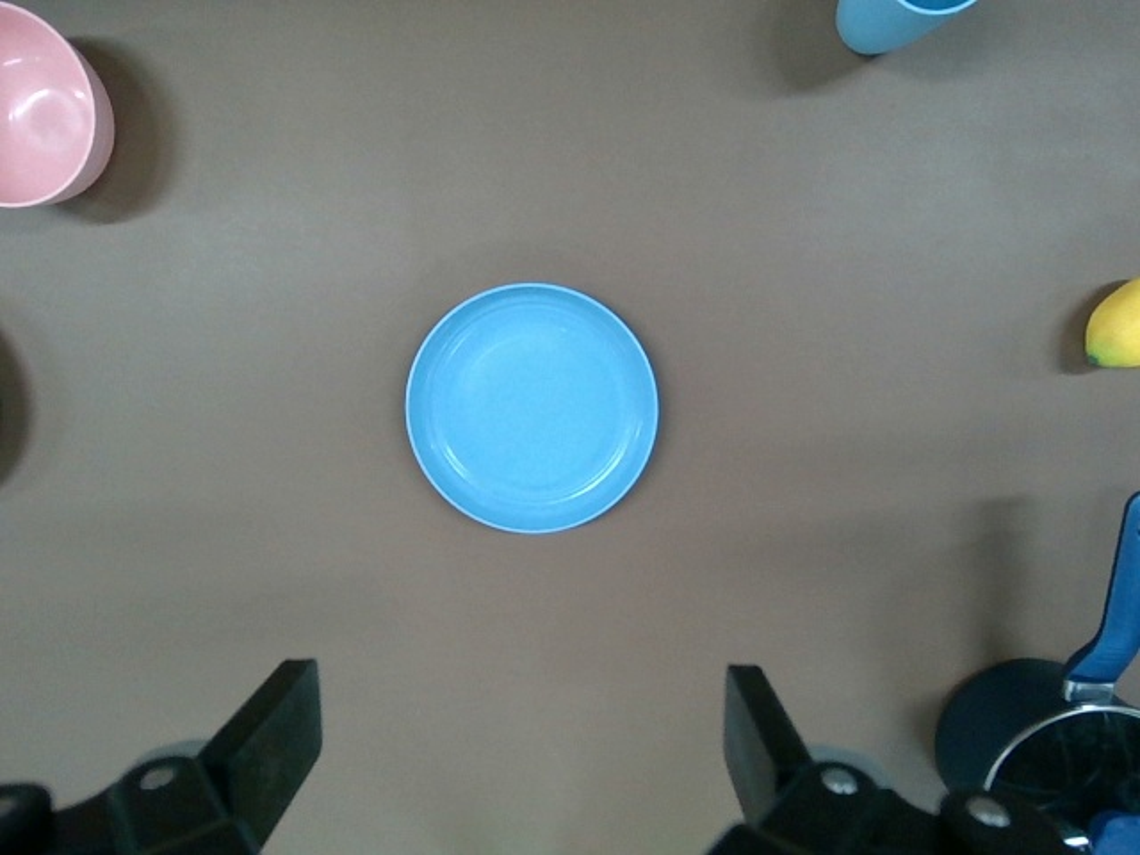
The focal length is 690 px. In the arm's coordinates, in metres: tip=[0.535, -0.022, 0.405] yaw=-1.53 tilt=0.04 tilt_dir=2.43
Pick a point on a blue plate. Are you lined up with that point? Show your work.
Blue plate: pixel (531, 407)
Where the gripper would land: (570, 431)
Offset right in the image ~ -0.031 m
Offset up in the image ~ 0.020 m
Image right, in the arm's axes = (cos(yaw), sin(yaw)) = (cos(-1.53), sin(-1.53)) = (0.041, -0.999)
Image up, in the arm's axes = (-sin(yaw), cos(yaw)) = (0.999, 0.041)
Move = offset right * image right + offset up * image up = -0.031 * (0.041, -0.999) + 0.020 * (0.999, 0.041) = (0.019, 0.032) m
New position = tip + move = (0.535, -0.022) + (0.019, 0.032) = (0.554, 0.010) m
Distance to move = sqrt(0.019**2 + 0.032**2) = 0.037 m
Lined up (within 0.02 m)? 0.037 >= 0.02, so no
